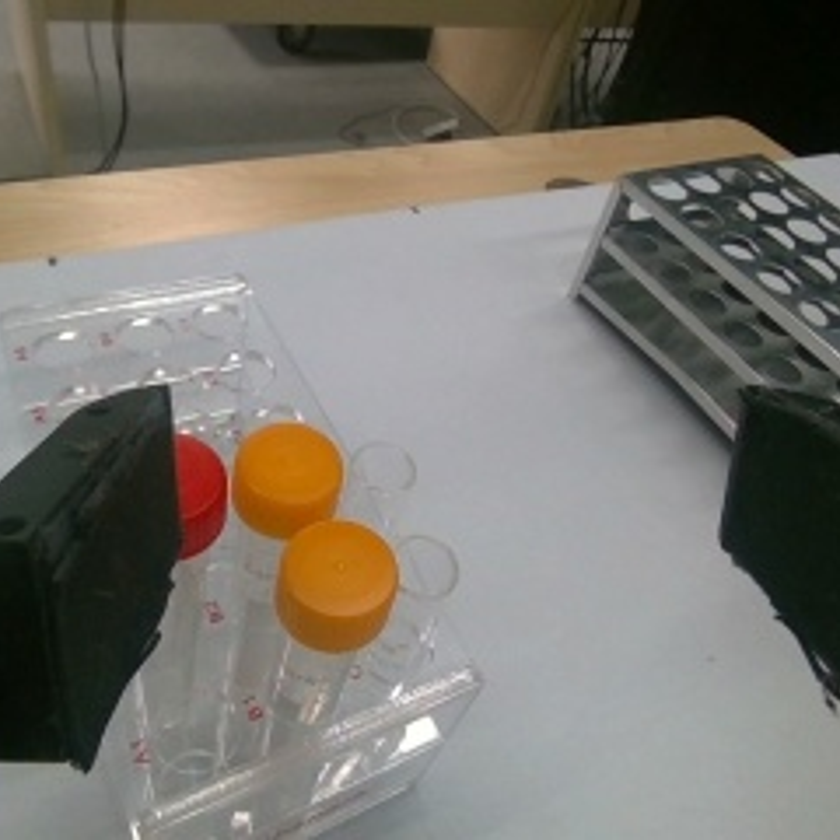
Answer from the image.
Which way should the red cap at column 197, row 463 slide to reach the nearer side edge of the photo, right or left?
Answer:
Left.
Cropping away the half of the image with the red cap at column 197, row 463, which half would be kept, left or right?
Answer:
Right.
